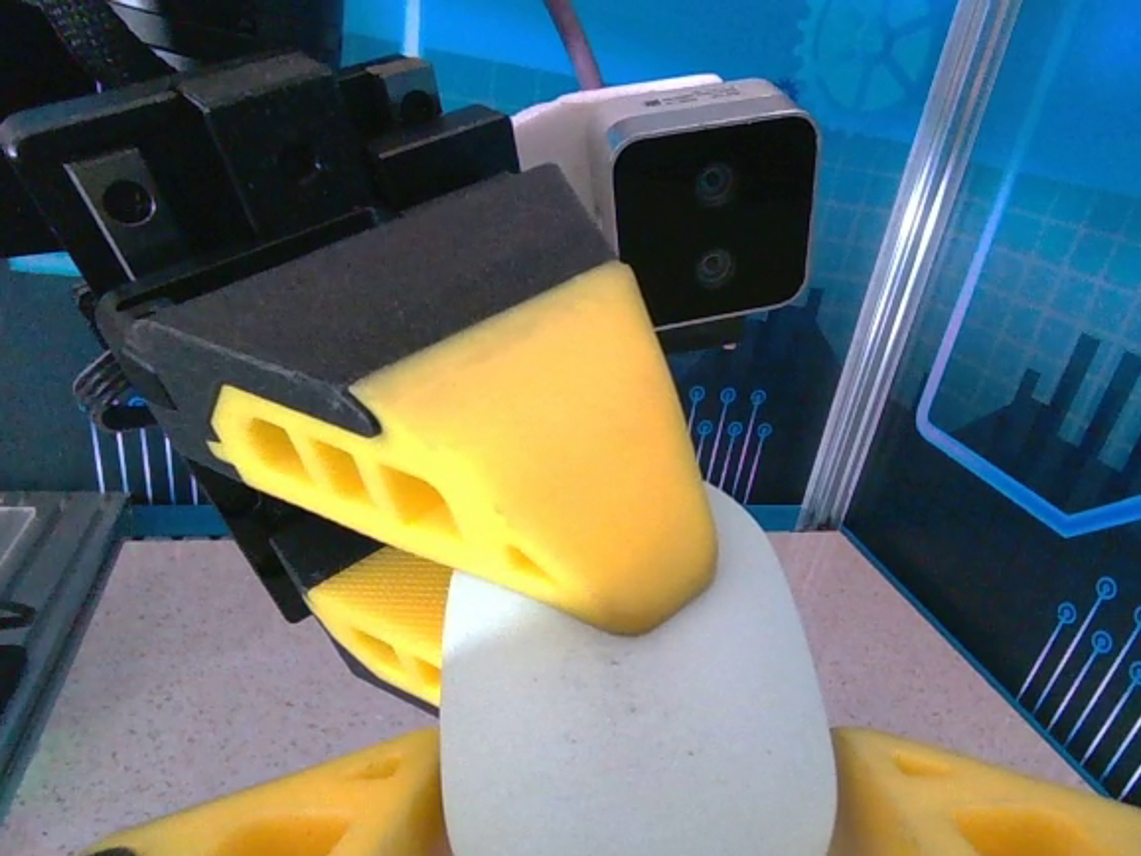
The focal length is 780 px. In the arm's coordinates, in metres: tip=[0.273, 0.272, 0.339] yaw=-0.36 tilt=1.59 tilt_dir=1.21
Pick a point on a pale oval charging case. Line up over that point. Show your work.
Pale oval charging case: at (632, 770)
Spot straight below the gripper: (646, 768)
Gap right in the picture ≈ -0.004 m
Gap up in the picture ≈ -0.010 m
Picture right, in the arm's axes = (cos(yaw), sin(yaw)) = (cos(-0.36), sin(-0.36)) = (0.936, -0.352)
Picture up, in the arm's axes = (-sin(yaw), cos(yaw)) = (0.352, 0.936)
Move = gap right * picture right + gap up * picture up = -0.004 * (0.936, -0.352) + (-0.010) * (0.352, 0.936) = (-0.007, -0.008) m
New position = tip + move = (0.273, 0.272) + (-0.007, -0.008) = (0.266, 0.264) m
Length of the move = sqrt((-0.007)^2 + (-0.008)^2) = 0.011 m
Lined up to begin with (within 0.02 m)? 0.011 < 0.02, so yes
